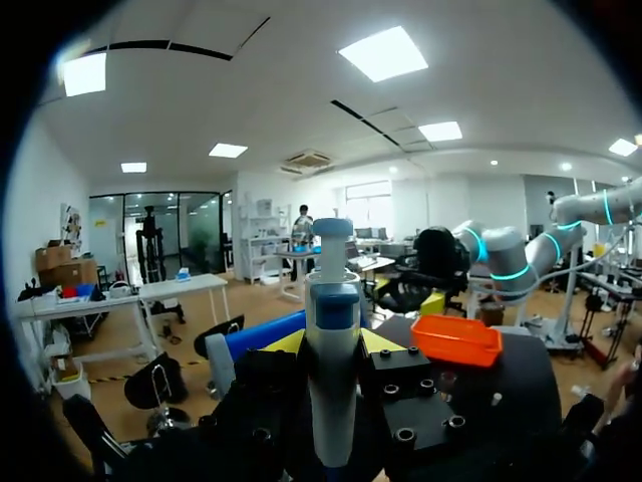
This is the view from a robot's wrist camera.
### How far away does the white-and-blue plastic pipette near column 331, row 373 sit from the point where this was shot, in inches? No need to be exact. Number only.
4

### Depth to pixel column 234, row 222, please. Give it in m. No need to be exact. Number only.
4.60

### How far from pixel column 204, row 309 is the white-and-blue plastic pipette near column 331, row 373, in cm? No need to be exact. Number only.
344

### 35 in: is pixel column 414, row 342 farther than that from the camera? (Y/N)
N

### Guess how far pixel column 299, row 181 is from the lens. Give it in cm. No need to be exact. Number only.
557

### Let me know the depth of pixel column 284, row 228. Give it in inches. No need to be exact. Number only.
204

